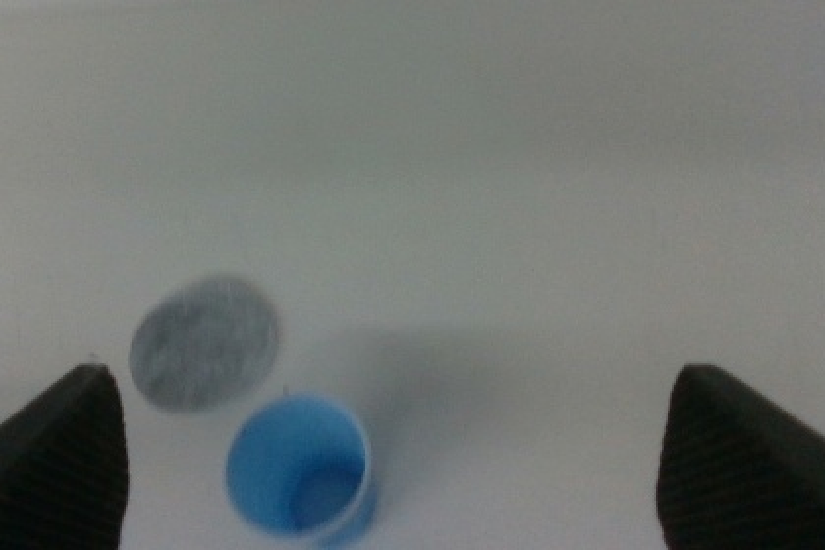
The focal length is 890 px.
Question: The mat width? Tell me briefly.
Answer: I'd say 3.7 inches.

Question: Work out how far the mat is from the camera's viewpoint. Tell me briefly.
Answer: 21.3 inches.

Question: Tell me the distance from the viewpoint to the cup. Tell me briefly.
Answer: About 18.3 inches from the camera.

